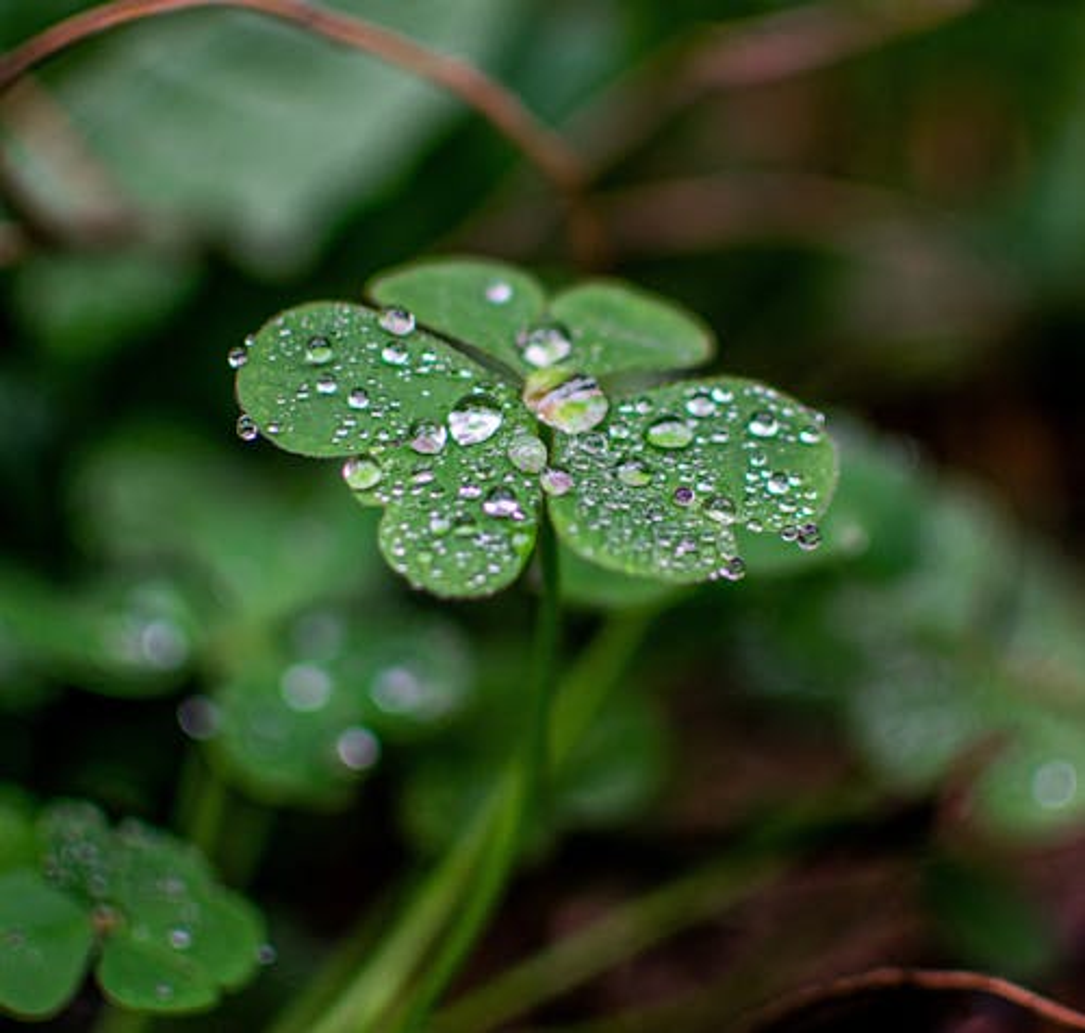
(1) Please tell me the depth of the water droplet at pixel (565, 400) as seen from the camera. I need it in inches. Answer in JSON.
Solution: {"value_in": 3.5}
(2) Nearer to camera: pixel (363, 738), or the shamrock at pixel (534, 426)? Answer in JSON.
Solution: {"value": "shamrock at pixel (534, 426)"}
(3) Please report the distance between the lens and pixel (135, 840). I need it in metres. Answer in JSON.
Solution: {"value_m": 0.095}
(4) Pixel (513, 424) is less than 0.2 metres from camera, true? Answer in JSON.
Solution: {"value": true}
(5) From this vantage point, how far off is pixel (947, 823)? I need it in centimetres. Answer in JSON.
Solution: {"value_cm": 11.5}
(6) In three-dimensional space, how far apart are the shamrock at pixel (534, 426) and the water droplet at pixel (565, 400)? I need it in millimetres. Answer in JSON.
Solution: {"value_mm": 2}
